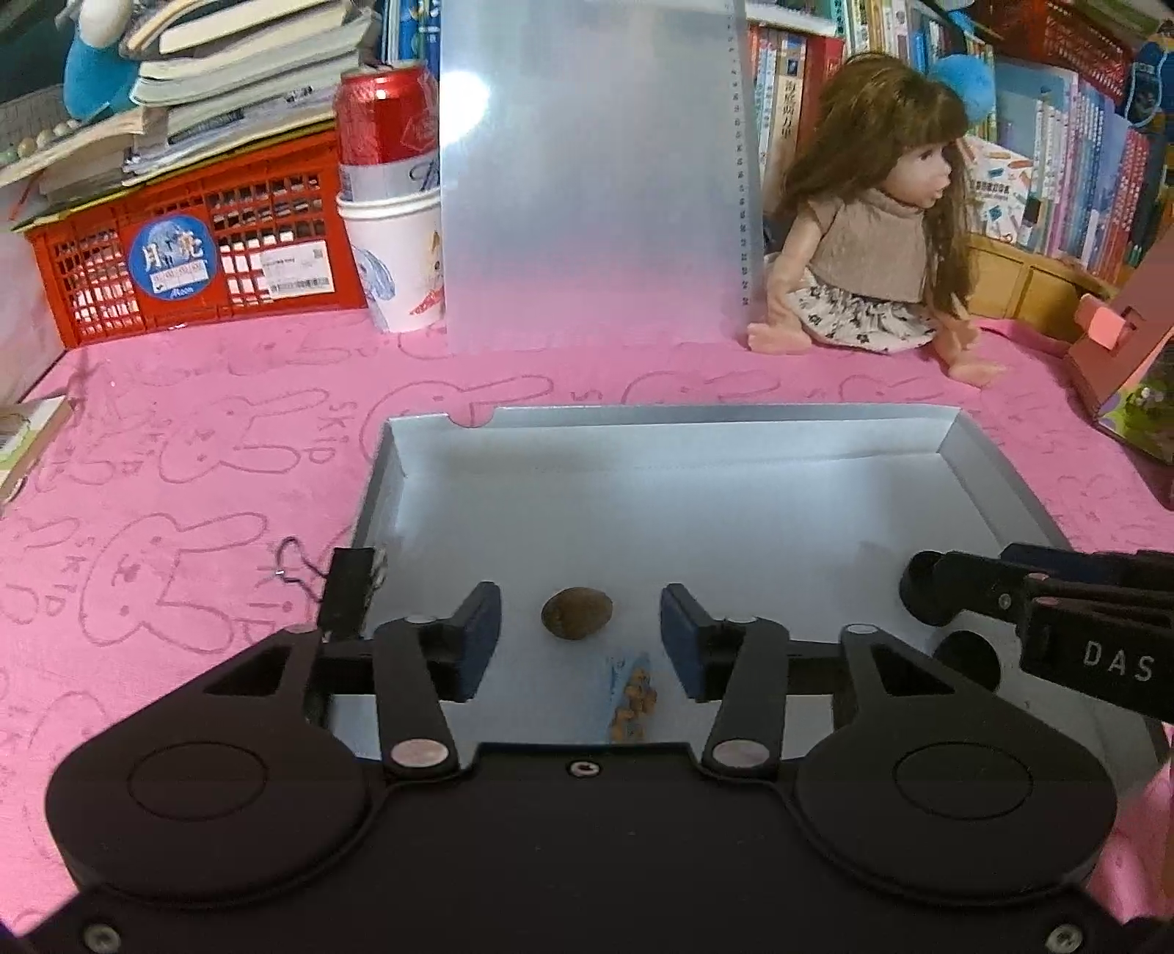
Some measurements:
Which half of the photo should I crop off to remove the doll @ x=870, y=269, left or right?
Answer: right
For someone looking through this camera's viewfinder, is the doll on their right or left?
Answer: right
